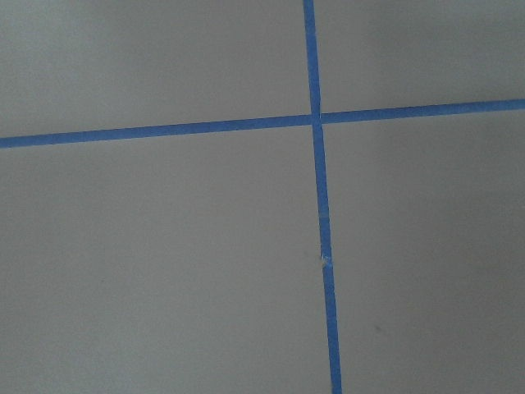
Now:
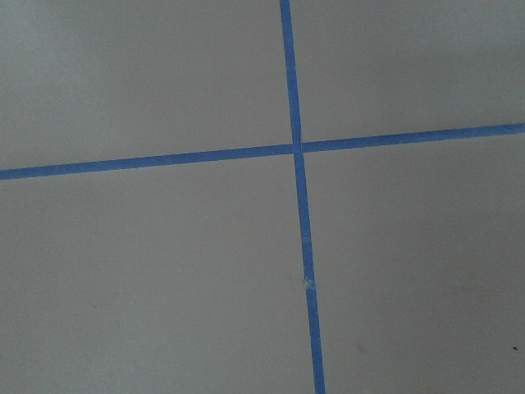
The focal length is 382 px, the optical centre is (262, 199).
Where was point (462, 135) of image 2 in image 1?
[489, 107]
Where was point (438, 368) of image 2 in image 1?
[458, 349]
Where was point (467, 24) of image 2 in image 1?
out of view
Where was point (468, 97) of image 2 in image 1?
[497, 68]
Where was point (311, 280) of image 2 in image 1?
[328, 257]
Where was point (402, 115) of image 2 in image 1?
[427, 86]
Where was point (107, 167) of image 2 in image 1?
[116, 136]
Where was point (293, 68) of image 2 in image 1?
[313, 34]
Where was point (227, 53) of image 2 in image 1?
[244, 18]
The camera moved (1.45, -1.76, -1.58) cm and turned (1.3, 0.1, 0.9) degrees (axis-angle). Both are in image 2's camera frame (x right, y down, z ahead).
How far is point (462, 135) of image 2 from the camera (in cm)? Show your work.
In image 1: (489, 107)
Lens distortion: small
Without the rotation = (489, 107) rotated by (-1.3, -0.1, -0.9) degrees = (486, 113)
Parallax in x = 486 - 462 = 24 px
Pixels from centre = 486 - 262 = 224 px
Depth = (focal length * move right - pixels from centre * move ahead) / parallax = (382 * 1.45 - 224 * (-1.58)) / 24 = (553.9 - (-353.92)) / 24 = 907.82 / 24 = 37.8 cm
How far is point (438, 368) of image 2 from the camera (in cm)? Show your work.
In image 1: (458, 349)
Lens distortion: small
Without the rotation = (458, 349) rotated by (-1.3, -0.1, -0.9) degrees = (461, 356)
Parallax in x = 461 - 438 = 23 px
Pixels from centre = 461 - 262 = 199 px
Depth = (focal length * move right - pixels from centre * move ahead) / parallax = (382 * 1.45 - 199 * (-1.58)) / 23 = (553.9 - (-314.42)) / 23 = 868.32 / 23 = 37.8 cm
